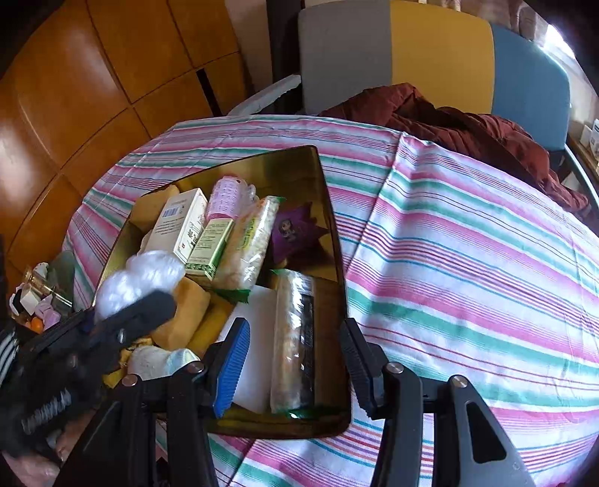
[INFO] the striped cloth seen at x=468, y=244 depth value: 19.6 cm.
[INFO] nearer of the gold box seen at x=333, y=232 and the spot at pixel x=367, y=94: The gold box seen at x=333, y=232.
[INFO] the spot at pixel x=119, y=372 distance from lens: 15.2 cm.
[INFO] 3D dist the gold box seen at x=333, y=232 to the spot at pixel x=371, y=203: 10.3 cm.
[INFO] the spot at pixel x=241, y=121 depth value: 47.2 cm.
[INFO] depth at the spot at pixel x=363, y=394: 7.4 cm.
